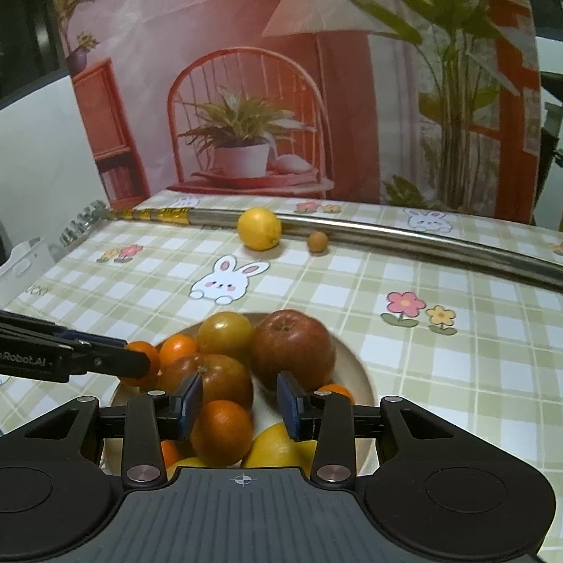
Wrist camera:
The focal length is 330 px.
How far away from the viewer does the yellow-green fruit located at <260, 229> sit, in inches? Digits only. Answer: 15.5
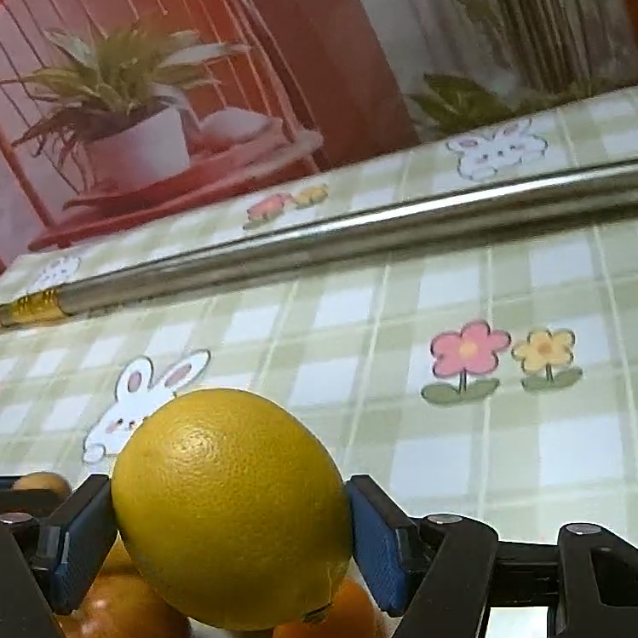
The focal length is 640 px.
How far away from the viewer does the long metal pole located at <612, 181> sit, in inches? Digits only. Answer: 11.8
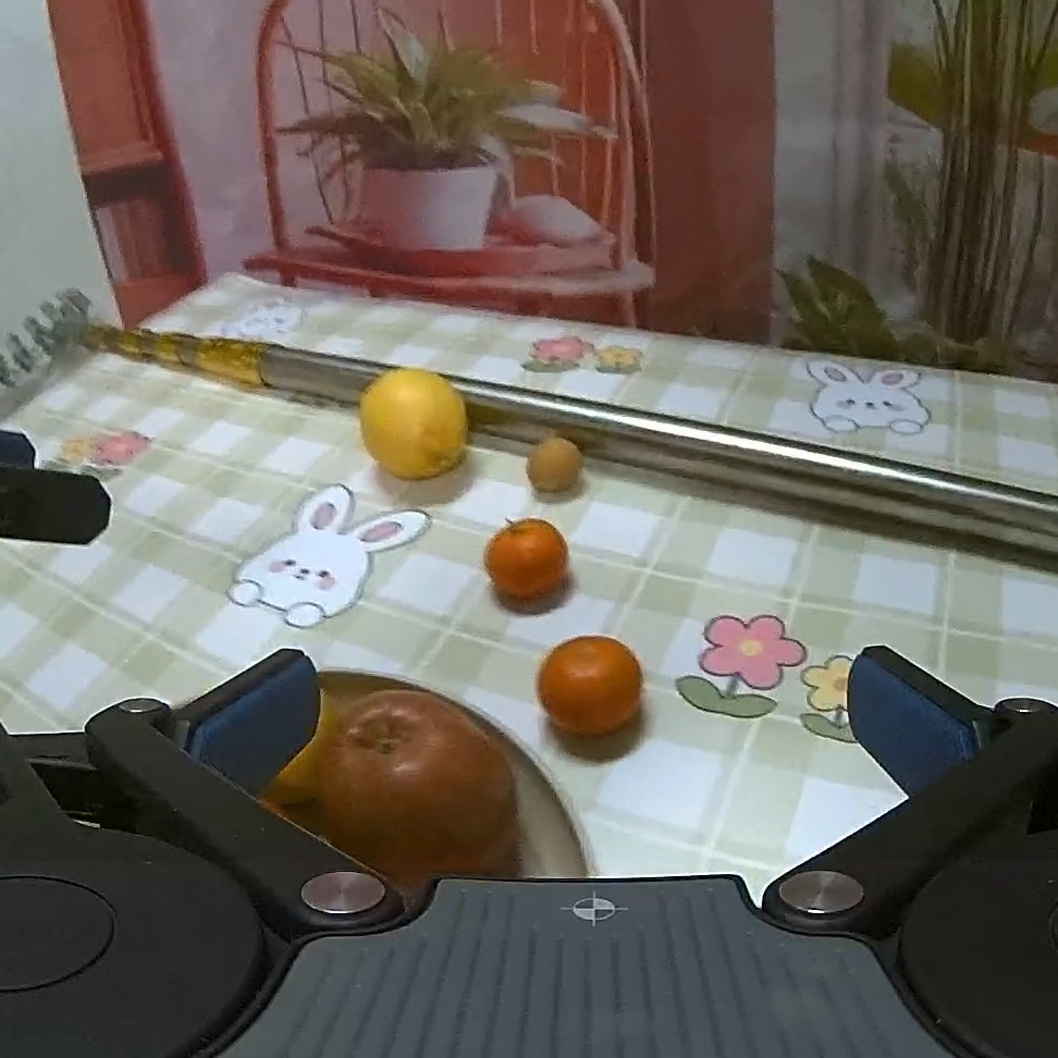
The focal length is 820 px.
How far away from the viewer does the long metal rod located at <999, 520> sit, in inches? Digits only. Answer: 13.1
